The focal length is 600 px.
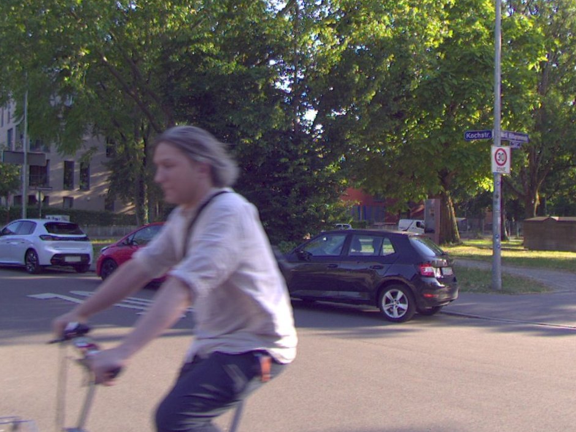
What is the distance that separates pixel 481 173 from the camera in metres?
31.2

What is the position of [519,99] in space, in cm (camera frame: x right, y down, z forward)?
(931, -453, 2487)

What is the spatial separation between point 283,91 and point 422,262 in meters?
12.2

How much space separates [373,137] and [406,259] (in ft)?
59.0

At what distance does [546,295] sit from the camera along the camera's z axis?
12.4 meters

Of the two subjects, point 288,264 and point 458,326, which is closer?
point 288,264

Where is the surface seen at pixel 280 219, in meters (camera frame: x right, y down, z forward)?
(-0.03, 0.01, 2.24)

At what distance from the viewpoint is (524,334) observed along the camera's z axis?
8468 millimetres

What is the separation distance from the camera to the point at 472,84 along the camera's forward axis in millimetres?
23711

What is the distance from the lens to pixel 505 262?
1807 cm

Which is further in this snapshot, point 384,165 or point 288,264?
point 384,165

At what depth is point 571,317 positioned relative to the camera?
10.4m

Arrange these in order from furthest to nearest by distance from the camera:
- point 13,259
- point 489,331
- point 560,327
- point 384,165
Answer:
point 384,165, point 13,259, point 560,327, point 489,331

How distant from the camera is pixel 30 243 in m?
15.8

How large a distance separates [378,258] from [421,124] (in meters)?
17.5

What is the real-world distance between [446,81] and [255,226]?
23402 mm

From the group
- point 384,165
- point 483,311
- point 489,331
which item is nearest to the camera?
point 489,331

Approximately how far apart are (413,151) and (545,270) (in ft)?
36.4

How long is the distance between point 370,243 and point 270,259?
9.65 meters

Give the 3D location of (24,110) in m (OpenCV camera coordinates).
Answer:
(-13.17, -5.09, 29.57)

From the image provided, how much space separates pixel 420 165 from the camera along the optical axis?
26.2 m

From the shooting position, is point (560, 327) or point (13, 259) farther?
point (13, 259)

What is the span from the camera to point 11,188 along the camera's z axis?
4637 centimetres
